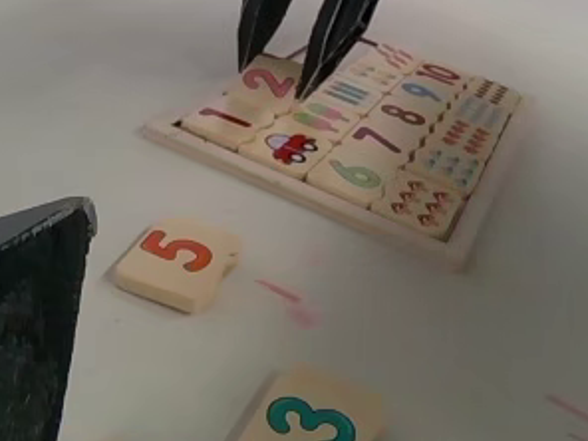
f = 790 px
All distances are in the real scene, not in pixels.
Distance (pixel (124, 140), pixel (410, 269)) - 11.3 centimeters
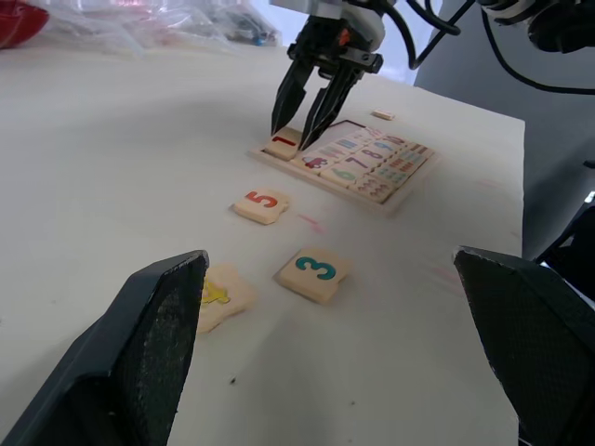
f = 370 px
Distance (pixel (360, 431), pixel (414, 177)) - 25.4 centimeters
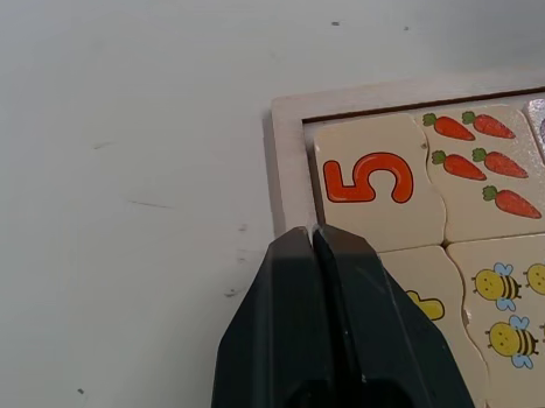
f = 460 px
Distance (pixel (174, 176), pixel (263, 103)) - 3.3 centimeters
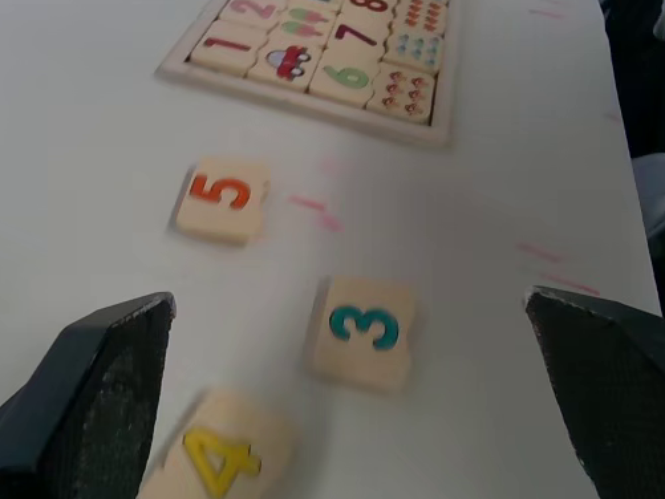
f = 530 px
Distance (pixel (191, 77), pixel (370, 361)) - 14.7 centimeters
